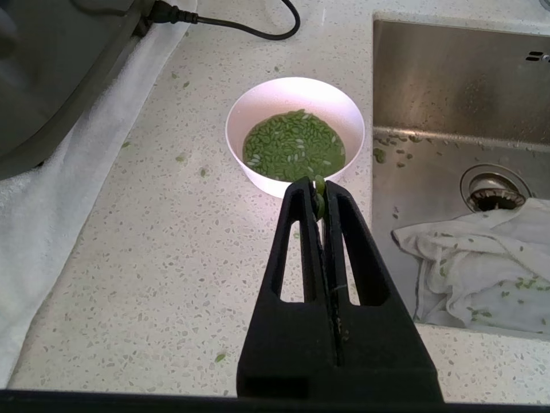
Operator: I'd like the distance from the camera to the spot at pixel x=255, y=74. Answer in a sentence.
Robot: The spot at pixel x=255, y=74 lies at roughly 45 cm from the camera.
Operator: Distance from the spot at pixel x=502, y=382 to the spot at pixel x=32, y=128? Answer in a sentence.
Robot: The 3D distance between the spot at pixel x=32, y=128 and the spot at pixel x=502, y=382 comes to 39 cm.
Operator: I'd like the distance from the camera to the spot at pixel x=151, y=189. Answer in a sentence.
Robot: The distance between the lens and the spot at pixel x=151, y=189 is 37 cm.
Operator: What's the distance to the spot at pixel x=32, y=128 from the camera position? Answer in a sentence.
Robot: The distance between the lens and the spot at pixel x=32, y=128 is 27 cm.
Operator: For this image, determine the depth of the spot at pixel x=39, y=378. Answer in a sentence.
Robot: The distance from the camera to the spot at pixel x=39, y=378 is 29 cm.
Operator: Of the two, the spot at pixel x=502, y=382 and the spot at pixel x=130, y=111, which one is farther back? Answer in a sentence.
Robot: Of the pair the spot at pixel x=502, y=382 and the spot at pixel x=130, y=111, the one farther out is the spot at pixel x=130, y=111.
